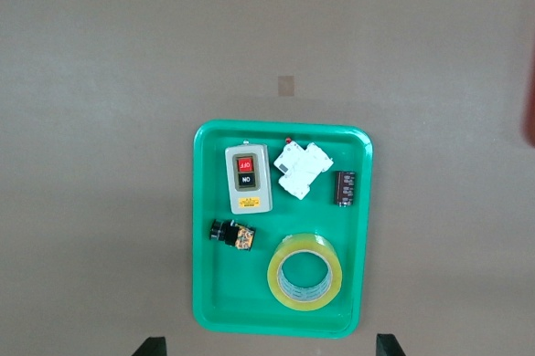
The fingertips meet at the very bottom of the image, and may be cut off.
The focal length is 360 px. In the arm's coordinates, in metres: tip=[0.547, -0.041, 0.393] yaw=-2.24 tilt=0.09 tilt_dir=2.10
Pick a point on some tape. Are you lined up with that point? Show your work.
Tape: at (297, 298)
Where the gripper would land: (297, 203)
Error right in the image ≈ -0.001 m
Error up in the image ≈ -0.139 m
Image right, in the arm's axes = (cos(yaw), sin(yaw)) = (cos(-2.24), sin(-2.24)) = (-0.620, -0.784)
Image up, in the arm's axes = (-sin(yaw), cos(yaw)) = (0.784, -0.620)
Move = error right * image right + error up * image up = -0.001 * (-0.620, -0.784) + (-0.139) * (0.784, -0.620) = (-0.108, 0.087) m
New position = tip + move = (0.547, -0.041) + (-0.108, 0.087) = (0.439, 0.046) m
Length of the move = sqrt((-0.108)^2 + 0.087^2) = 0.139 m
Lined up (within 0.02 m)? 0.139 >= 0.02, so no
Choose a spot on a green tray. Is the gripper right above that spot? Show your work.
Green tray: at (234, 300)
Where the gripper would land: (297, 203)
Error right in the image ≈ -0.108 m
Error up in the image ≈ -0.162 m
Image right, in the arm's axes = (cos(yaw), sin(yaw)) = (cos(-2.24), sin(-2.24)) = (-0.620, -0.784)
Image up, in the arm's axes = (-sin(yaw), cos(yaw)) = (0.784, -0.620)
Move = error right * image right + error up * image up = -0.108 * (-0.620, -0.784) + (-0.162) * (0.784, -0.620) = (-0.060, 0.185) m
New position = tip + move = (0.547, -0.041) + (-0.060, 0.185) = (0.487, 0.144) m
Length of the move = sqrt((-0.060)^2 + 0.185^2) = 0.194 m
Lined up (within 0.02 m)? 0.194 >= 0.02, so no
